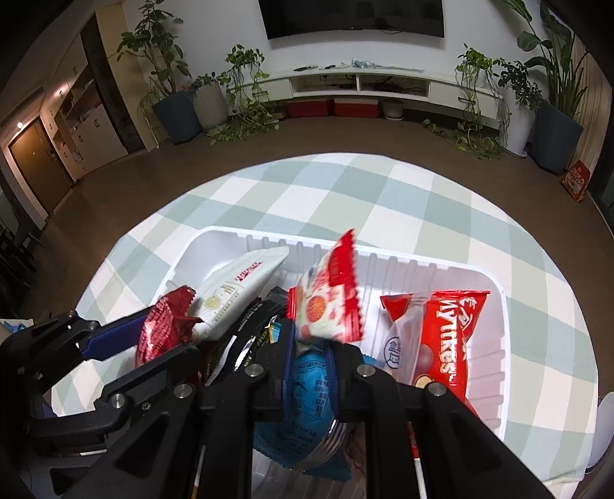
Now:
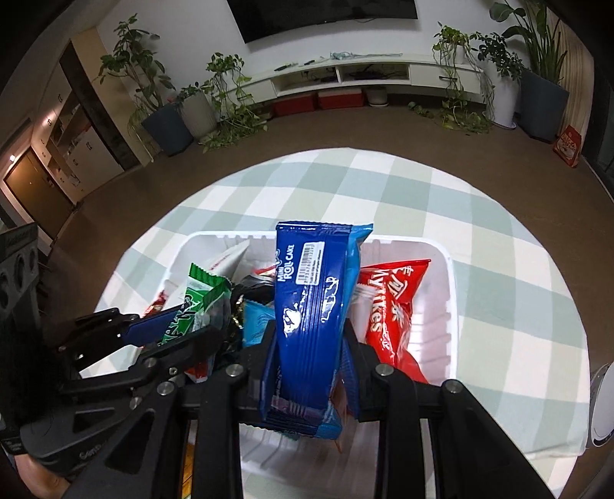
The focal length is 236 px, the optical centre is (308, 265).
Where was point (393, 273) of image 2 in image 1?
[462, 305]
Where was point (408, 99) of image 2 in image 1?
[424, 116]
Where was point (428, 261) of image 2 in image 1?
[486, 293]
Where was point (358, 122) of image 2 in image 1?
[372, 133]
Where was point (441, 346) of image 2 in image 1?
[494, 384]
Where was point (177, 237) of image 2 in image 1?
[184, 229]
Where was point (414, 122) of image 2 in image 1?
[428, 140]
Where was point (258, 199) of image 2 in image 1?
[284, 198]
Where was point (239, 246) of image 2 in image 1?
[272, 252]
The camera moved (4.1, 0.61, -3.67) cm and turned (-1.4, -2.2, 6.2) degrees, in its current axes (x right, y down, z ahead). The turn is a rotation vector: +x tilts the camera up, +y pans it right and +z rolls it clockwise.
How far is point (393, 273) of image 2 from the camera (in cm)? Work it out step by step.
Match in image 1: (462, 305)
Lens distortion: too large to triangulate
Depth ≈ 14.9 cm
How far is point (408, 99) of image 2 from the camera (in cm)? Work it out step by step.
Match in image 1: (424, 116)
Lens distortion: too large to triangulate
Depth ≈ 135.7 cm
